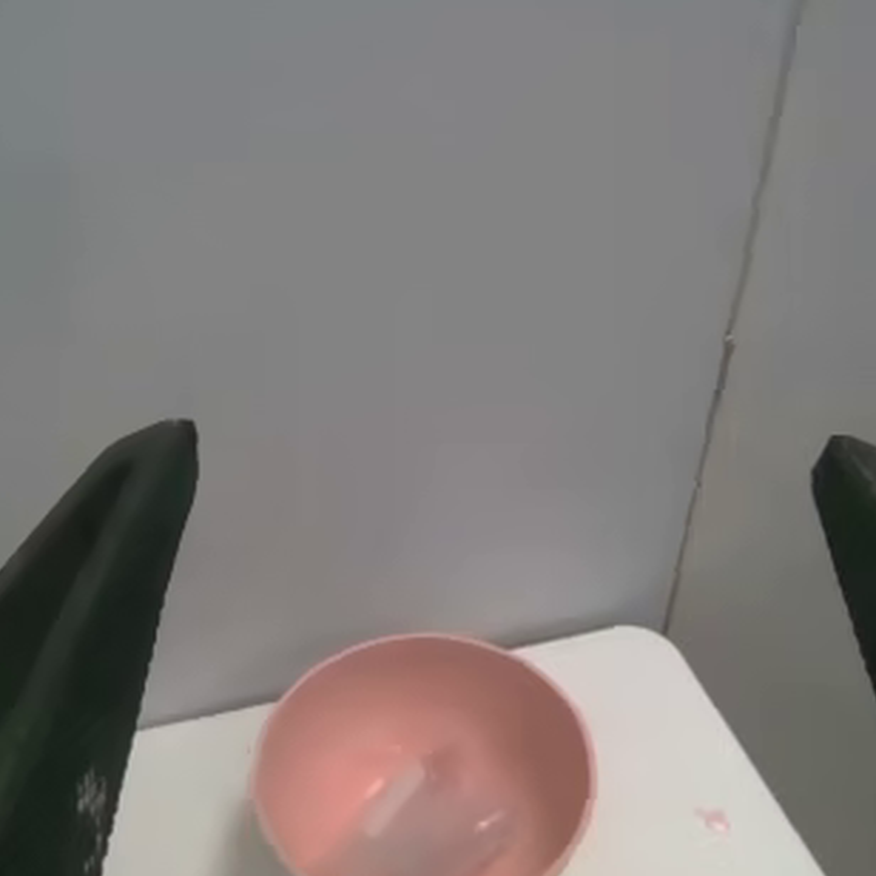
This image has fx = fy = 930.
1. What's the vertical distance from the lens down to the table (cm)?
40.9 cm
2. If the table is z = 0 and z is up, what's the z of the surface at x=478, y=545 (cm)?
8.0 cm
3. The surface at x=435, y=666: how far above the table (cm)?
6.3 cm
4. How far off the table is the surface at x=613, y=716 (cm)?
0.0 cm
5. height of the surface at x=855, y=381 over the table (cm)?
14.0 cm
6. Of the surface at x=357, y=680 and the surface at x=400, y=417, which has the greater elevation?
the surface at x=400, y=417
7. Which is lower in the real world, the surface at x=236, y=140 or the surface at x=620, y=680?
the surface at x=620, y=680
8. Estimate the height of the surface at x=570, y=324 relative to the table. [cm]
20.4 cm
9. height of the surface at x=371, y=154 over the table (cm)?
29.1 cm
